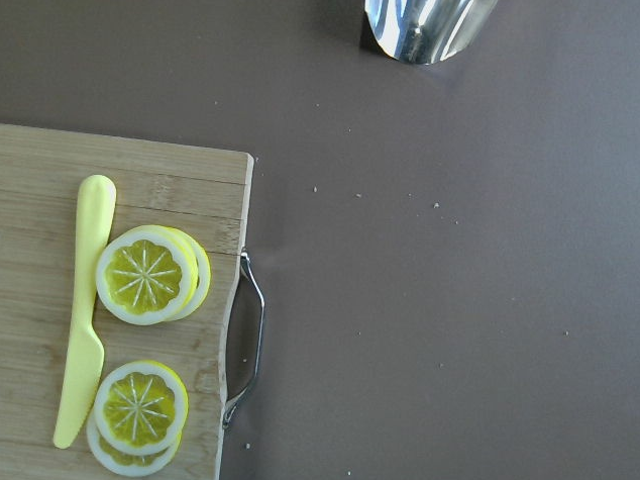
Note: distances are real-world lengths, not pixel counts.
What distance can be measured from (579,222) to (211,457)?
288 millimetres

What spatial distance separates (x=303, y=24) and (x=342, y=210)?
0.413 ft

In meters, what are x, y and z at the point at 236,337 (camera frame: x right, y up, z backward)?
(-0.056, -0.065, -0.313)

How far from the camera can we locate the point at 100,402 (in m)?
0.290

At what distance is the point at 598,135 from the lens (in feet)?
1.019

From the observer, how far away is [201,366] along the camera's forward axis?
0.299m

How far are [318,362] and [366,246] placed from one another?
3.34 inches

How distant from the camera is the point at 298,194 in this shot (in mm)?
312

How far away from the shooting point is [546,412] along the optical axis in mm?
315

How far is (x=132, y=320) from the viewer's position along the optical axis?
28.4 centimetres

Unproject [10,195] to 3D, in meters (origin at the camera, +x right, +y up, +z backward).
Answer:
(-0.196, 0.028, -0.295)

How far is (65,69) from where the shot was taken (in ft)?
1.017

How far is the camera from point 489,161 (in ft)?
1.021

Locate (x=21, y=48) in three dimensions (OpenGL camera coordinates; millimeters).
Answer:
(-199, 128, -310)

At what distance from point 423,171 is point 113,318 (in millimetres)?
222

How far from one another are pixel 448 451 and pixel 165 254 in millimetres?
228

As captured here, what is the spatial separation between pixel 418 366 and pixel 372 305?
0.051 metres

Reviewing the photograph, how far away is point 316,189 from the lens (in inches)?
12.28
